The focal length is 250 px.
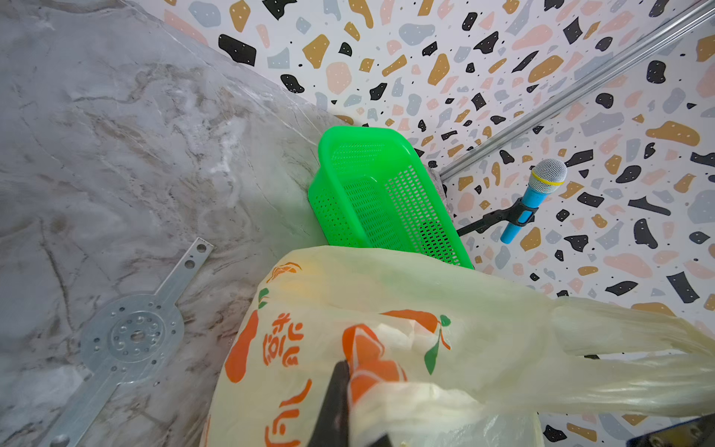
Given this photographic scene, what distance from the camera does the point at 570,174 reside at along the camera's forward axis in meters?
0.629

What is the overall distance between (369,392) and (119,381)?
0.775ft

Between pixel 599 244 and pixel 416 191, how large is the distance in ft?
1.530

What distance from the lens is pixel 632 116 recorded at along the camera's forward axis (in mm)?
558

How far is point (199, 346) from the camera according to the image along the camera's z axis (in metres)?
0.244

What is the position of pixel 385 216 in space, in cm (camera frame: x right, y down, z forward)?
(6.7, -3.8, 52.0)

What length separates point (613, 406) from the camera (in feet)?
0.471

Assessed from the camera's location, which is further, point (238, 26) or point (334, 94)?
point (334, 94)

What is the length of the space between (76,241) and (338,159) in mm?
311

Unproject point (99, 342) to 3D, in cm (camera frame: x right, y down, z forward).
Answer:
(-20.3, 7.9, 20.0)

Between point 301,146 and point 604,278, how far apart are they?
71.9 cm

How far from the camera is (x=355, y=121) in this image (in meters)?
0.592

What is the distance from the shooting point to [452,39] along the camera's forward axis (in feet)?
1.515

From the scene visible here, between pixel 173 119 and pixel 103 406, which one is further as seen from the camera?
pixel 173 119

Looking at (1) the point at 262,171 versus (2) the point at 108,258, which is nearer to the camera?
(2) the point at 108,258

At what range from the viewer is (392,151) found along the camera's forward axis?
49.2cm

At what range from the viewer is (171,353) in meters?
0.226

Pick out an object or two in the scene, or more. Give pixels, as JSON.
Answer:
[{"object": "plastic bag", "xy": [425, 309]}]
